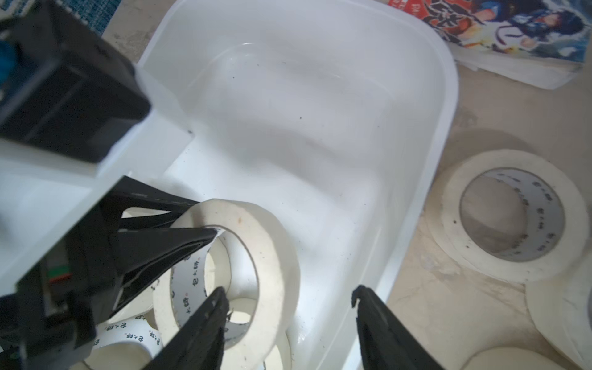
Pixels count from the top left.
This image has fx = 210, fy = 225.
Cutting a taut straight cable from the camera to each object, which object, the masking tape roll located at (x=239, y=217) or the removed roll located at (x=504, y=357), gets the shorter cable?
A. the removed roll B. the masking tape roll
B
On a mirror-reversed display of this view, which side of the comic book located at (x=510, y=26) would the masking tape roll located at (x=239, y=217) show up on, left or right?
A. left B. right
B
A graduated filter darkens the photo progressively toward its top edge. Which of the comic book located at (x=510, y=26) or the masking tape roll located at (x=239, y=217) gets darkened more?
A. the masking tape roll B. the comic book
B
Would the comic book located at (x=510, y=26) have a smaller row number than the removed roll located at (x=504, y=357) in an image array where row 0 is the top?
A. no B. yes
B
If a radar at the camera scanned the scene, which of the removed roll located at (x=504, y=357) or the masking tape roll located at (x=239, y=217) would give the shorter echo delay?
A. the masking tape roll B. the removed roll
A
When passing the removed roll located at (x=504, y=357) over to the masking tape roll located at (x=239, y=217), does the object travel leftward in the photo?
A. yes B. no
A
